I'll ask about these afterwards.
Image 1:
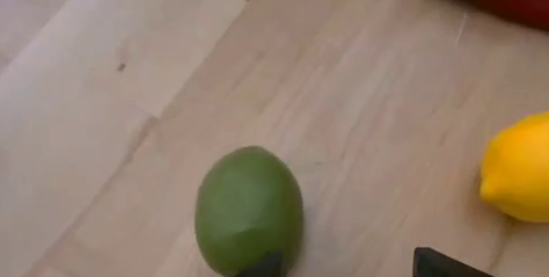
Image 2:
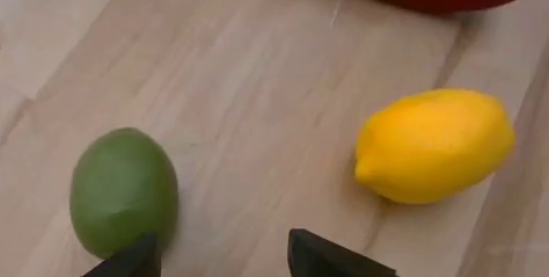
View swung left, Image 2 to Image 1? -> yes
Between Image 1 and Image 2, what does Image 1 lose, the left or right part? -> right
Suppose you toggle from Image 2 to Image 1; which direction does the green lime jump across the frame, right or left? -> right
